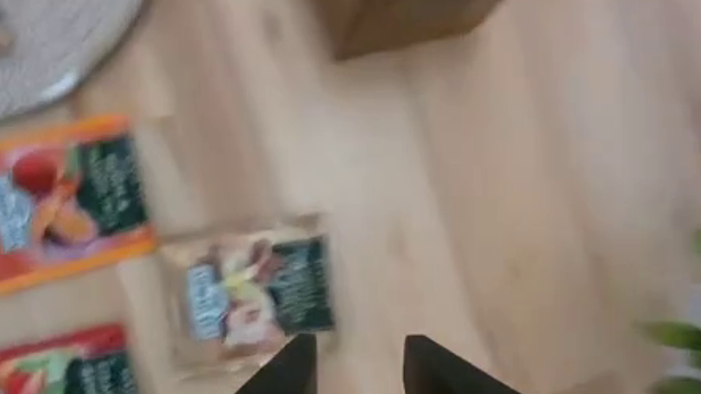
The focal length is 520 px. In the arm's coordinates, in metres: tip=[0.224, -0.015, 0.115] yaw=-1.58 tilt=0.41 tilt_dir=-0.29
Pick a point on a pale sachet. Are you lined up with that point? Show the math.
Pale sachet: pixel (250, 293)
Spot straight below the gripper: (300, 312)
Error right in the picture ≈ -0.023 m
Error up in the picture ≈ 0.009 m
Picture right, in the arm's axes = (cos(yaw), sin(yaw)) = (cos(-1.58), sin(-1.58)) = (-0.009, -1.000)
Picture up, in the arm's axes = (-sin(yaw), cos(yaw)) = (1.000, -0.009)
Move = error right × picture right + error up × picture up = -0.023 × (-0.009, -1.000) + 0.009 × (1.000, -0.009) = (0.009, 0.023) m
New position = tip + move = (0.224, -0.015) + (0.009, 0.023) = (0.233, 0.008) m
Distance to move = √(0.009² + 0.023²) = 0.025 m
Lined up (within 0.02 m)? 0.025 ≥ 0.02, so no
